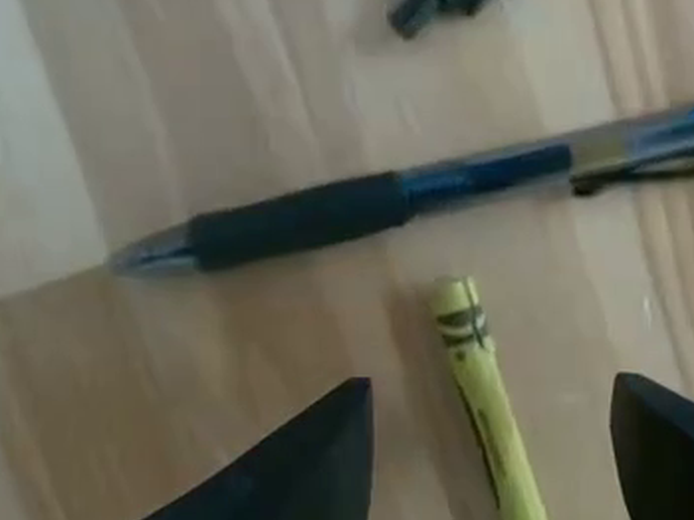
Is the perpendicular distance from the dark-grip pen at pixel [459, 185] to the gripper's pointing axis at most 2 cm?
no
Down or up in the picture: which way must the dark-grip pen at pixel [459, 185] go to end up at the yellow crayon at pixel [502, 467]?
down
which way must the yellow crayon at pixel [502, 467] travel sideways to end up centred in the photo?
left
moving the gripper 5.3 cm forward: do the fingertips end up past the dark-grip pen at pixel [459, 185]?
yes
